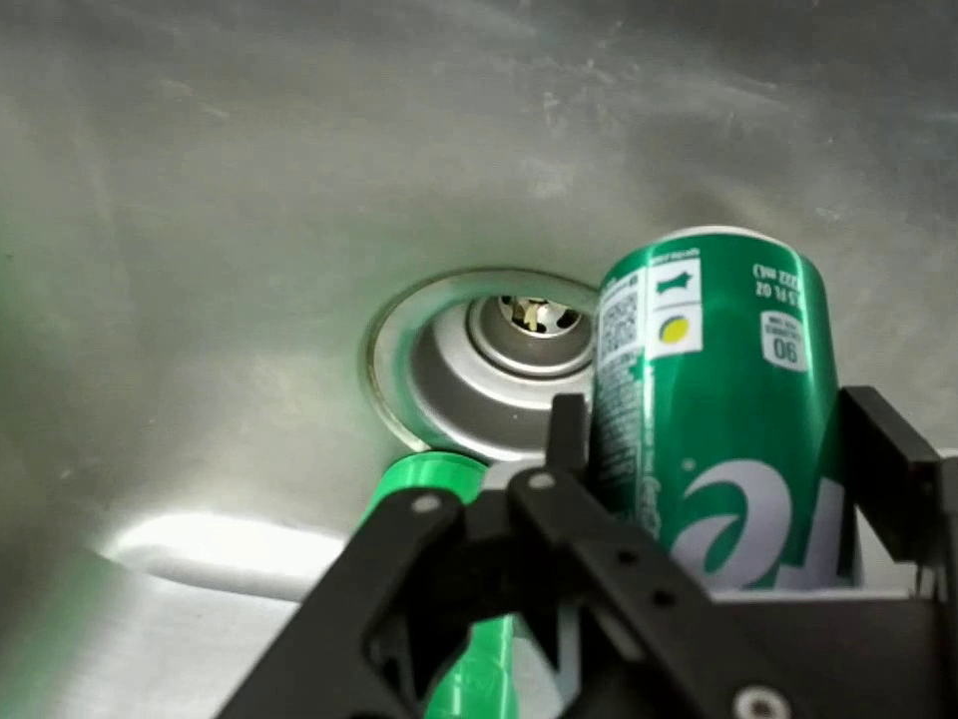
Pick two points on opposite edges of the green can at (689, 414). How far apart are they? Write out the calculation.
Actual size: about 5.0 cm
Edges: (592, 423), (836, 401)
Apparent size = sqrt((836 - 592)^2 + (423 - 401)^2) = 245 px
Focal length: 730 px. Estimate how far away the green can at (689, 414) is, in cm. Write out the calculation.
Depth = focal length * actual size / apparent size = 730 * 5.0 / 245 = 14.9 cm
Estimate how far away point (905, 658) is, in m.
0.09
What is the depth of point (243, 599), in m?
0.32
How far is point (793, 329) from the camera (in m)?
0.15
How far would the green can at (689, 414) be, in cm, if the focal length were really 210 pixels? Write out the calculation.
Depth = focal length * actual size / apparent size = 210 * 5.0 / 245 = 4.3 cm
